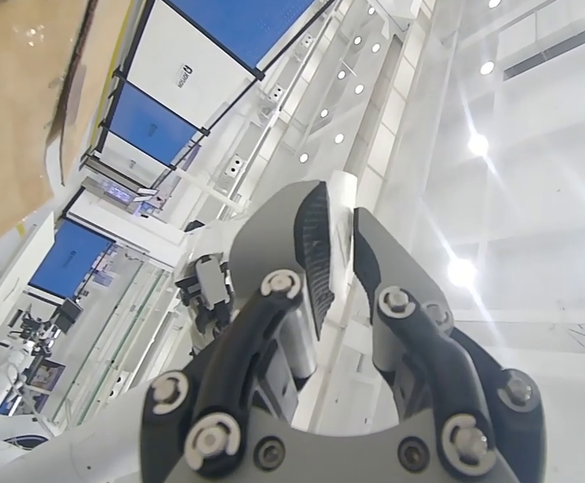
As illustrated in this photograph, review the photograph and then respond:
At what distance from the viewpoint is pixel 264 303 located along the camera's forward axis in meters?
0.091

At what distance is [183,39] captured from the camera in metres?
3.072

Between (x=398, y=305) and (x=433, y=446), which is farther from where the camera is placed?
(x=398, y=305)

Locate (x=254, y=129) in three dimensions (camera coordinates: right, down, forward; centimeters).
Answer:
(-78.4, -229.9, 704.1)

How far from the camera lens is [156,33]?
3.126 metres

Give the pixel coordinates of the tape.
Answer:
[340,192]

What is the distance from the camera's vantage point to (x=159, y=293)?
7.389 m

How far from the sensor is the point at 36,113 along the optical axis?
21.8 centimetres

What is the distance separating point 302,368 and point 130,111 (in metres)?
4.891

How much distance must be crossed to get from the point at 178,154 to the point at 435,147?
443.3cm

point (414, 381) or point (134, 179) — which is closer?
point (414, 381)

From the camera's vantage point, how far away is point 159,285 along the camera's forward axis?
24.367 ft

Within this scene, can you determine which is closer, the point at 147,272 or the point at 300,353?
the point at 300,353

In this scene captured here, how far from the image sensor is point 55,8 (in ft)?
0.452

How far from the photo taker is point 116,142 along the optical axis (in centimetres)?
501.6

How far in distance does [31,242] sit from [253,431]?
1.800 meters

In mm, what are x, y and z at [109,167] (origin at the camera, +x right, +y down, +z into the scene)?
(-2849, -1165, 5603)

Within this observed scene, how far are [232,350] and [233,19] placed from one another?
10.600 ft
